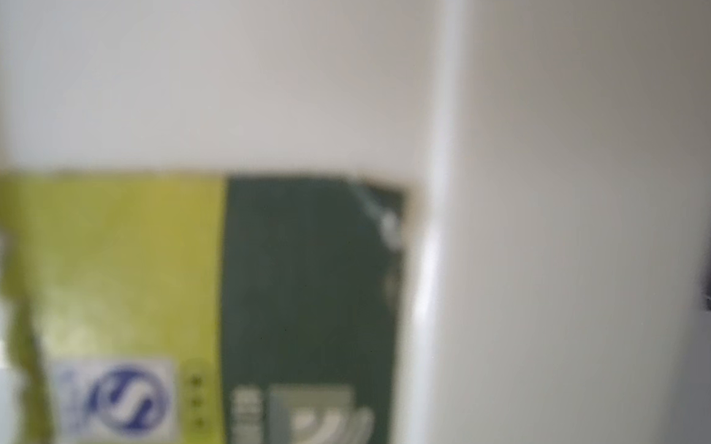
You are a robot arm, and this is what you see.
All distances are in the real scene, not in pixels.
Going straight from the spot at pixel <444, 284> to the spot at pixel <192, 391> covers 3.0 cm.
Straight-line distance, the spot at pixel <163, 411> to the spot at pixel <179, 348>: 0.7 cm.
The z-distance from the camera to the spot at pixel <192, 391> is 4.3 cm.
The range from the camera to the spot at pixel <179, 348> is 4.2 cm.
